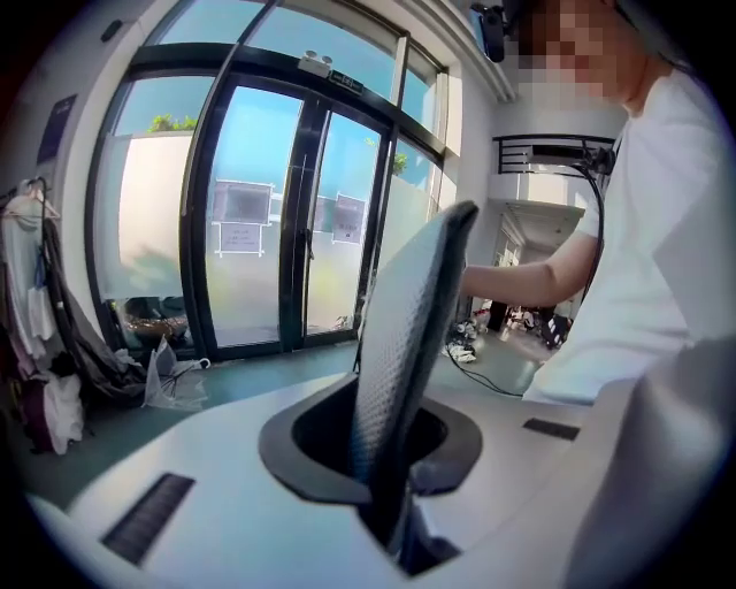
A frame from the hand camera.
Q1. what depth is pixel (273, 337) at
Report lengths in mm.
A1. 1479mm.

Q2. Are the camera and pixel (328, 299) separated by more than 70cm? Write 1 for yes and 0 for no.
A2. 1

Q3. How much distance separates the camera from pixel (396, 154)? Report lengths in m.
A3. 1.582m.

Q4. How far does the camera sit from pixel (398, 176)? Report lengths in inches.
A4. 66.3in.

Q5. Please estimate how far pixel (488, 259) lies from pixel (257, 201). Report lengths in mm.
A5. 3480mm.

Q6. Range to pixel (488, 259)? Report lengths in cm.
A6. 279.1cm.

